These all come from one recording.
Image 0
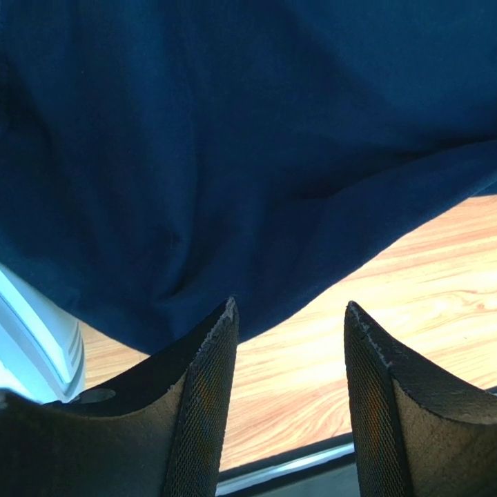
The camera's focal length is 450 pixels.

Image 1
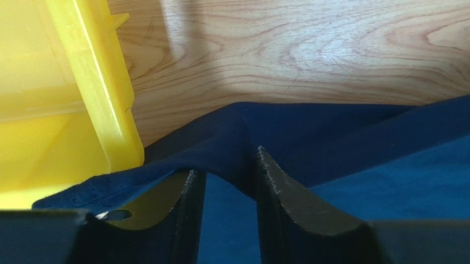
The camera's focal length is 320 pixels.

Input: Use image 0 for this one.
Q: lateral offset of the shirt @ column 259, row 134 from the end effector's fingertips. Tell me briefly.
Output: 17 millimetres to the left or so.
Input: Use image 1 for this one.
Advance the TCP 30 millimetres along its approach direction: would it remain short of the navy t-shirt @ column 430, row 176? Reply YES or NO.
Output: NO
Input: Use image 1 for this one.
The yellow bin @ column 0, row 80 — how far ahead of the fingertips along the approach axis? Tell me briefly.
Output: Around 39 millimetres forward.
